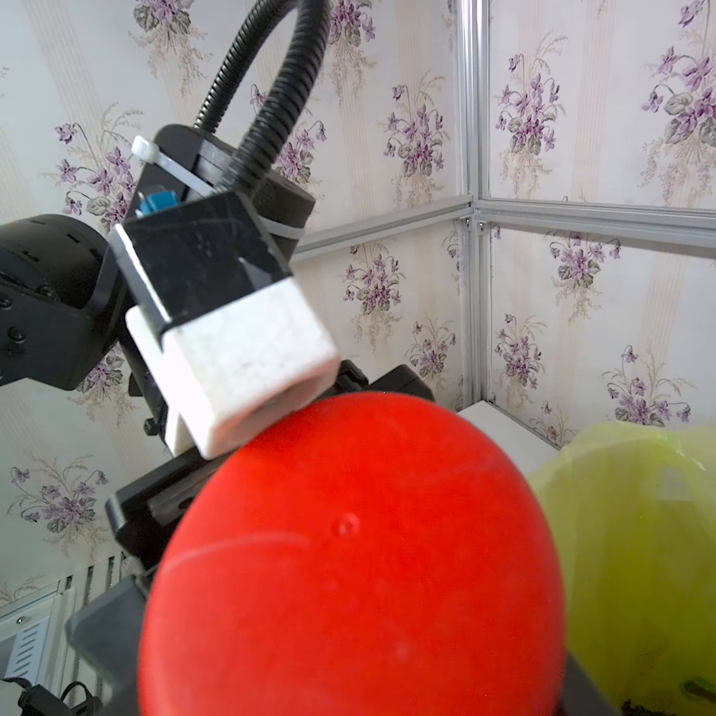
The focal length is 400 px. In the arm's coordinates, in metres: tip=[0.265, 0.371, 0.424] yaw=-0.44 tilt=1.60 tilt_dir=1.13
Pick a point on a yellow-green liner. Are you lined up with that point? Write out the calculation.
Yellow-green liner: pixel (687, 527)
Spot straight below the gripper: (367, 584)
Error right in the picture: about 0.204 m
Error up in the picture: about 0.147 m
Picture right, in the arm's axes = (cos(yaw), sin(yaw)) = (cos(-0.44), sin(-0.44)) = (0.905, -0.426)
Picture up, in the arm's axes = (-sin(yaw), cos(yaw)) = (0.426, 0.905)
Move = error right * picture right + error up * picture up = 0.204 * (0.905, -0.426) + 0.147 * (0.426, 0.905) = (0.247, 0.046) m
New position = tip + move = (0.265, 0.371) + (0.247, 0.046) = (0.512, 0.417) m
Length of the move = sqrt(0.247^2 + 0.046^2) = 0.251 m
Lined up (within 0.02 m)? 0.251 >= 0.02, so no
